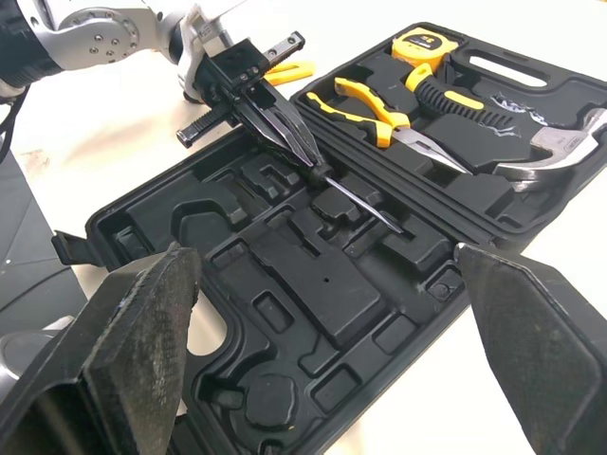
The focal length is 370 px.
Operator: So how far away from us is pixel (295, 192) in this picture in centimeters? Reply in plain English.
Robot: Somewhere near 28.9cm.
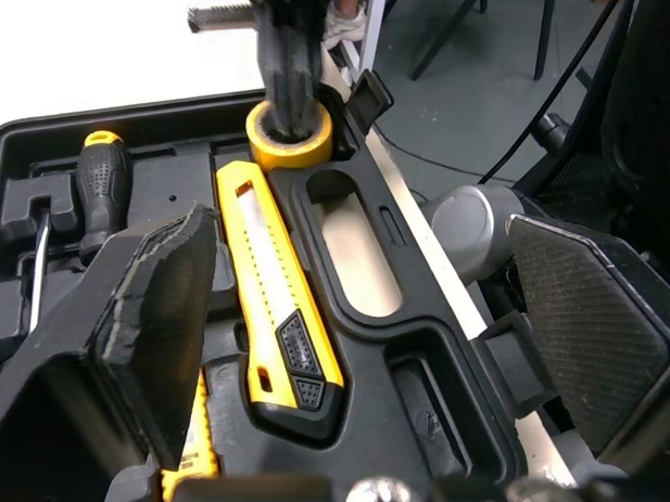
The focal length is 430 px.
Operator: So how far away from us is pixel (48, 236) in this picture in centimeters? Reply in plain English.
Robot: Somewhere near 20.3cm.
